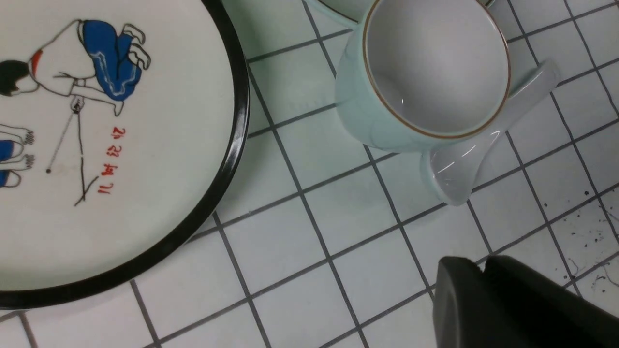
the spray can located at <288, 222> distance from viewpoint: not in this picture
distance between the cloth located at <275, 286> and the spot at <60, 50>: not in frame
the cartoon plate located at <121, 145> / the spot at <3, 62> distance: 6.5cm
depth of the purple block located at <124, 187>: not found
